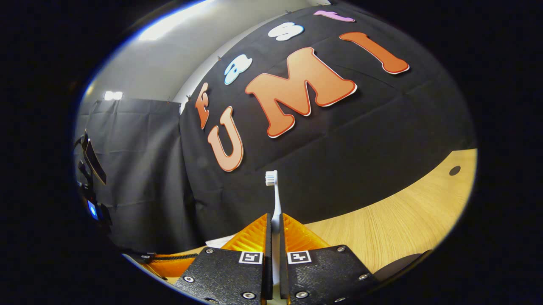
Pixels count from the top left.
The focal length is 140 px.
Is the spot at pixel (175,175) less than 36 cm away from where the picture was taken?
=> no
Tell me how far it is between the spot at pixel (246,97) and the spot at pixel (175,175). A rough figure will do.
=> Estimated: 82 cm.
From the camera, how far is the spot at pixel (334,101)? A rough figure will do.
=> 36 cm, roughly.
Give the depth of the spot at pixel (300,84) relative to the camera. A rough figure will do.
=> The depth is 41 cm.
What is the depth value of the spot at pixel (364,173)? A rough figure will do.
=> It's about 34 cm away.
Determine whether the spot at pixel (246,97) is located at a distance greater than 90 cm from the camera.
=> no
